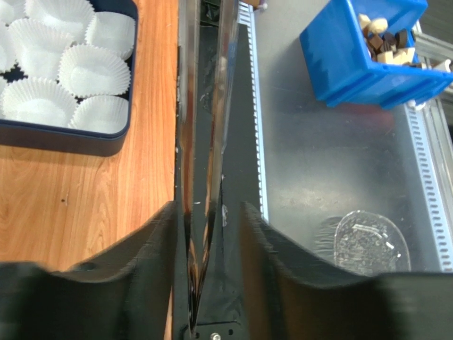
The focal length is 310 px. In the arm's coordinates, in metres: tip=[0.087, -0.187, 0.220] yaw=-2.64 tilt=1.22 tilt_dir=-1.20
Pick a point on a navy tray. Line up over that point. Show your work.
Navy tray: pixel (10, 131)
Going straight down, the gripper lands at: (139, 247)
Error right in the image ≈ -0.136 m
Error up in the image ≈ 0.095 m
Image right, in the arm's axes = (cos(yaw), sin(yaw)) = (cos(-2.64), sin(-2.64)) = (-0.877, -0.481)
Image up, in the arm's axes = (-sin(yaw), cos(yaw)) = (0.481, -0.877)
Move = error right × image right + error up × image up = -0.136 × (-0.877, -0.481) + 0.095 × (0.481, -0.877) = (0.165, -0.018) m
Target = tip + move = (0.087, -0.187) + (0.165, -0.018) = (0.252, -0.205) m
Length of the move = √(0.165² + (-0.018)²) = 0.166 m
Already lined up (within 0.02 m)? 0.166 ≥ 0.02, so no
